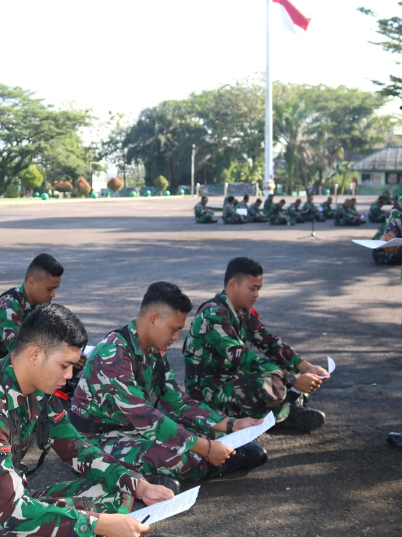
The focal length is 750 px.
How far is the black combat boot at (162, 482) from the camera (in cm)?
385.9
